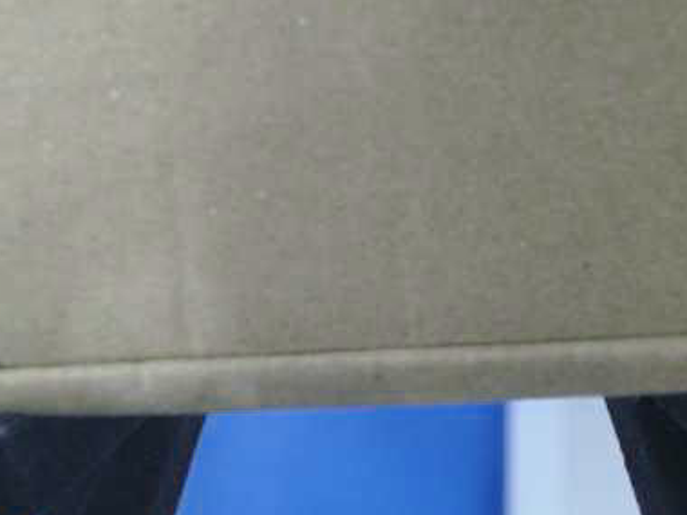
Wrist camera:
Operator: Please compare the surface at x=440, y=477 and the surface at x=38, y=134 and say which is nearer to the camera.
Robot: The surface at x=38, y=134.
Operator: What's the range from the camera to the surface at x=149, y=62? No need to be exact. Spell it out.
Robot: Three inches.
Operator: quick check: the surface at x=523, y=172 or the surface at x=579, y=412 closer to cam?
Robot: The surface at x=523, y=172.
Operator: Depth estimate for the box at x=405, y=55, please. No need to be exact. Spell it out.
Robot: Three inches.
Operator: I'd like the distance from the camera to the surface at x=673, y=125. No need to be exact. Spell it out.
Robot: Three inches.
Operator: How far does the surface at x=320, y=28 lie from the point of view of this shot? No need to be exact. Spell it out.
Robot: Three inches.
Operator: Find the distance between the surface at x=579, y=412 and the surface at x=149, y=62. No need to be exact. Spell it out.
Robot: Ten inches.
